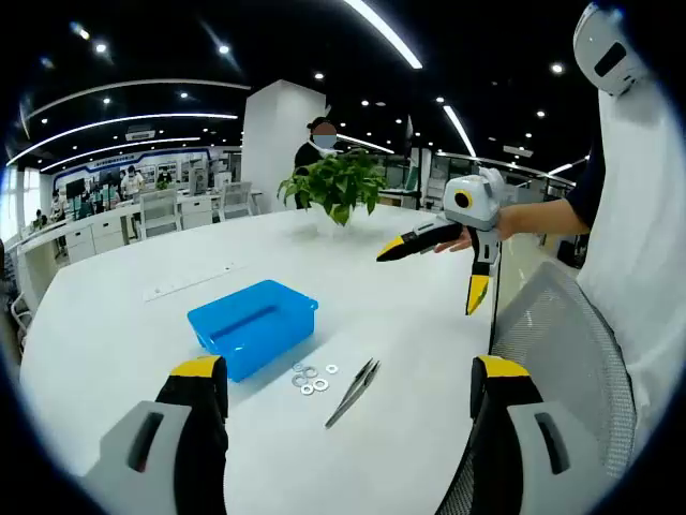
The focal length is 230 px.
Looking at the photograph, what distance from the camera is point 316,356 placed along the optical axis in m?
0.288

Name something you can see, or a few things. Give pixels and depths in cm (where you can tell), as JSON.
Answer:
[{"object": "leafy plant", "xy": [334, 186], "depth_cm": 75.4}, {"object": "grey mesh chair", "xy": [557, 355]}]

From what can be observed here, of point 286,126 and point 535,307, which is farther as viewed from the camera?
point 286,126

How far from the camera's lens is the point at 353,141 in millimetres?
5079

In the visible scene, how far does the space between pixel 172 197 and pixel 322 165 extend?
2067 mm

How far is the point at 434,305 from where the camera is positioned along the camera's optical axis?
43.3 centimetres

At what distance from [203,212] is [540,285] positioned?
289.9 cm

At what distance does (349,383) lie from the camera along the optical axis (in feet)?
0.810

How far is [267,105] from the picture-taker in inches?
111.75

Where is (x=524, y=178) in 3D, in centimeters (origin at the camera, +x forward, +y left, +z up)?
(433.8, -466.9, 210.7)

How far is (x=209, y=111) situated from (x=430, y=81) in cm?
443.1

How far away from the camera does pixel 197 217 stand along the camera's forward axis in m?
2.198

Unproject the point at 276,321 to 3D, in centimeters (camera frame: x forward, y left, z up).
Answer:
(34.9, 11.8, -10.3)

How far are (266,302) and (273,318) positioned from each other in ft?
0.116

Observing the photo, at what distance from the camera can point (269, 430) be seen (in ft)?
0.560

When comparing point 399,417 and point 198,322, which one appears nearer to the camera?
point 399,417

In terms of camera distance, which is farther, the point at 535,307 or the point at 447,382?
the point at 535,307

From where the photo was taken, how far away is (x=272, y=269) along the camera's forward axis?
1.784 ft
